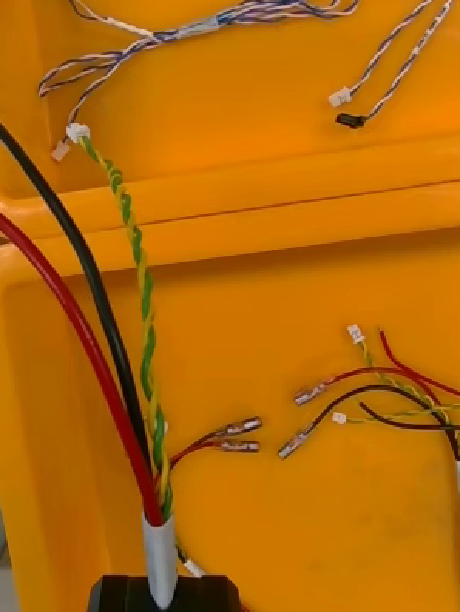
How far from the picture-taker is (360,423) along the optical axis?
0.29m

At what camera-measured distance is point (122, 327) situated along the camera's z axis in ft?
0.95

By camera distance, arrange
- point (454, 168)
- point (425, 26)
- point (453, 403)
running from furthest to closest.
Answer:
1. point (453, 403)
2. point (425, 26)
3. point (454, 168)

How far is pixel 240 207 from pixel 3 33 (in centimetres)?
12.5

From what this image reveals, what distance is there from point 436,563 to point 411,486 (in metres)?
0.04

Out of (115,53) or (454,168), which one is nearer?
(454,168)

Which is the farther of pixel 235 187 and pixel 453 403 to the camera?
pixel 453 403

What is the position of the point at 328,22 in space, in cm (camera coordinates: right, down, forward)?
(4.2, -12.2, 26.4)

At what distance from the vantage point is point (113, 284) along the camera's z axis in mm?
287

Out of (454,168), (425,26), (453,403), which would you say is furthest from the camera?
(453,403)

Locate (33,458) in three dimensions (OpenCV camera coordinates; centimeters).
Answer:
(-7.9, 6.1, 23.8)

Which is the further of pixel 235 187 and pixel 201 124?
pixel 201 124

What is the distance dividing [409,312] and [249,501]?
11.9 centimetres

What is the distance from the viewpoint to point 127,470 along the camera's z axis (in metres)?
0.30

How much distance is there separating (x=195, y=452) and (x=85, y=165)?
5.80 inches

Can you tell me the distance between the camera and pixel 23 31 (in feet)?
0.85

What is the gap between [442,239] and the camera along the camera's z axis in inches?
10.98

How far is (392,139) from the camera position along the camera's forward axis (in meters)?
0.27

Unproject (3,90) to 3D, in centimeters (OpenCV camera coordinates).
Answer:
(-8.9, -8.5, 23.1)

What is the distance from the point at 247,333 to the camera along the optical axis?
0.945 feet

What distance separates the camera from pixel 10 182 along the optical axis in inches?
8.85

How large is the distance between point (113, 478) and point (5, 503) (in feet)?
0.24

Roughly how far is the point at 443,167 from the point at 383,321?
0.296 ft
